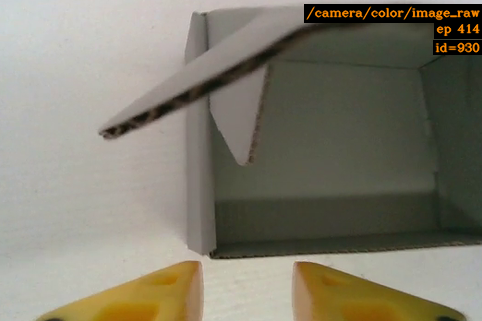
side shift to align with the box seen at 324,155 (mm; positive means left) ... -39
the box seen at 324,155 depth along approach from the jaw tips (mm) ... 107
